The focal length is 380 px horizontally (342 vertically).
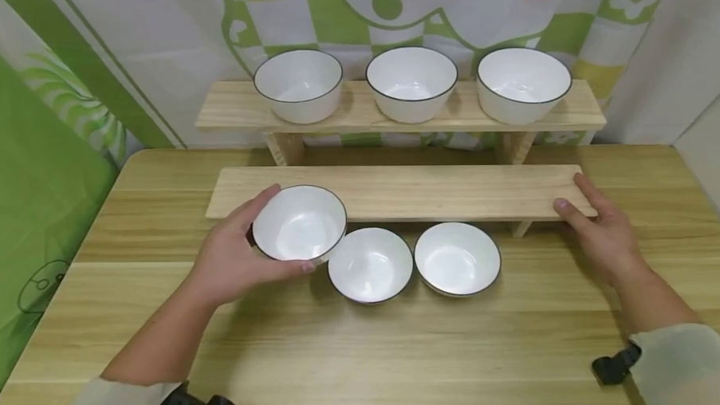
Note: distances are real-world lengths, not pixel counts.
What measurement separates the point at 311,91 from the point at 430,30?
181 mm

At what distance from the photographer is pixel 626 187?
2.160ft

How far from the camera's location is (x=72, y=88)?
635mm

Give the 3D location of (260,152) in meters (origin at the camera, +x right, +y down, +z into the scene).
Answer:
(-0.185, -0.103, 0.735)

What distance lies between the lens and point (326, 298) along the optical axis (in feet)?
1.850

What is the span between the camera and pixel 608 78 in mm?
524

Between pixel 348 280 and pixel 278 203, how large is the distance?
15.7 cm

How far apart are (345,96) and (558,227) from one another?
39.3 centimetres

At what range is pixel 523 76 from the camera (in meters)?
0.478

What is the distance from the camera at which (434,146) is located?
0.695 metres

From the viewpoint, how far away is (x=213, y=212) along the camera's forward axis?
1.896 feet

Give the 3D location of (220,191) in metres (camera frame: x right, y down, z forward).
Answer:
(-0.207, -0.019, 0.595)

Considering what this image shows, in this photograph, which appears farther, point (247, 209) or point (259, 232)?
point (259, 232)

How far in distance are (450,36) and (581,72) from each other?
0.211 m

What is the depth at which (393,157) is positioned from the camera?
2.257 feet

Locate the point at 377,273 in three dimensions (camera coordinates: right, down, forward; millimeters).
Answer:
(26, 111, 558)

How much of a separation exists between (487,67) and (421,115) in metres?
0.118

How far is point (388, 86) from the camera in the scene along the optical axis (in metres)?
0.500

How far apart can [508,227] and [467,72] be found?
0.276 meters
